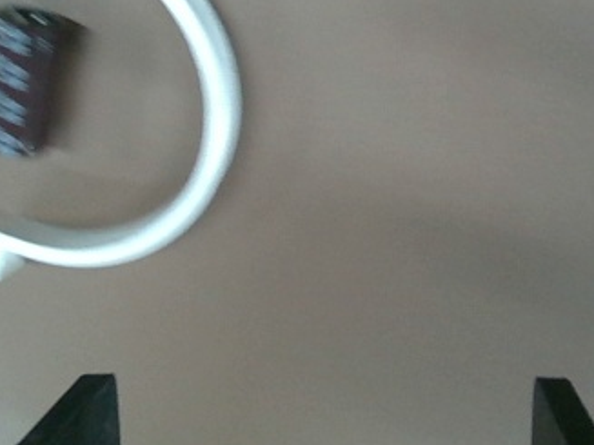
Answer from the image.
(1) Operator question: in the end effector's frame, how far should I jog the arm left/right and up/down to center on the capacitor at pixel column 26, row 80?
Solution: left by 136 mm, then up by 79 mm
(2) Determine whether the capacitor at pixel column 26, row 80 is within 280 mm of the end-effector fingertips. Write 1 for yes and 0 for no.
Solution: 1
